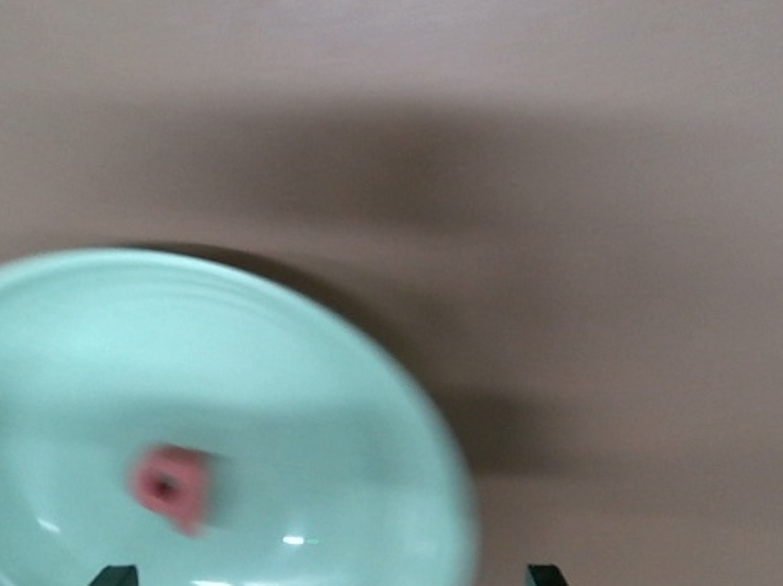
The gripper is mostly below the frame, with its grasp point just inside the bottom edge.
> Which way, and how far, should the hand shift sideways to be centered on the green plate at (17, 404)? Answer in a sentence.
The off-center distance of the green plate from the gripper centerline is 4.3 in left.
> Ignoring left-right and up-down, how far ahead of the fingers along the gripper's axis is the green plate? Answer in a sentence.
Looking down the gripper's axis, the fingertips are behind the green plate by 2.2 in.
